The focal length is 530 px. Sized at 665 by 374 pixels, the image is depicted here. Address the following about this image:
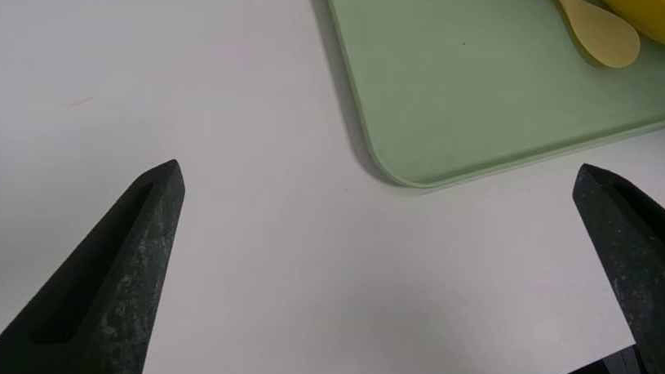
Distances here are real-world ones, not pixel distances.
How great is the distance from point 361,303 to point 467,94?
0.151 metres

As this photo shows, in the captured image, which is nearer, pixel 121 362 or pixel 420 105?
pixel 121 362

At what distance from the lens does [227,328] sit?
0.937 feet

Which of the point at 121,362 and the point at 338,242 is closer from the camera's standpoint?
the point at 121,362

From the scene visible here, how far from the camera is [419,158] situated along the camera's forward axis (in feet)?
1.075

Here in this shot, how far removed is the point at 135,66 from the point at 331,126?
115 mm

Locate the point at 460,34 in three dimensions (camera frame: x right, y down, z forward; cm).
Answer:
(8.4, -10.0, 34.7)

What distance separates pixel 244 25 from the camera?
312mm

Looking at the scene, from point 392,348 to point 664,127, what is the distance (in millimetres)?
264

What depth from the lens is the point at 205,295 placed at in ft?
0.935

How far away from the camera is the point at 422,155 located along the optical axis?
328 millimetres

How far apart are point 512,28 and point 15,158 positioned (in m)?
0.312

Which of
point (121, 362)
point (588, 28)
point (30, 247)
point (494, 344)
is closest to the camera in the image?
point (121, 362)

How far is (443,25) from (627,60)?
0.458ft

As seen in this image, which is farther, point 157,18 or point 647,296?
point 157,18

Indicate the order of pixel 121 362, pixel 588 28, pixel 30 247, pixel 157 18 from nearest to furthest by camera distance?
pixel 121 362 → pixel 30 247 → pixel 157 18 → pixel 588 28

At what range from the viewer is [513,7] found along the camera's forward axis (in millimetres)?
361

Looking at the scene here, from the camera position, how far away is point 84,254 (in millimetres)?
92

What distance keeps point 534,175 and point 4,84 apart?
12.51 inches

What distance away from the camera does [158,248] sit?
0.108 meters

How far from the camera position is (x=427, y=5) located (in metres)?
0.343

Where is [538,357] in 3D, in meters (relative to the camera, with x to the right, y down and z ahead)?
(0.132, 0.109, 0.333)

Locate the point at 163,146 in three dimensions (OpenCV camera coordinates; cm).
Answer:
(-9.2, -2.2, 29.0)
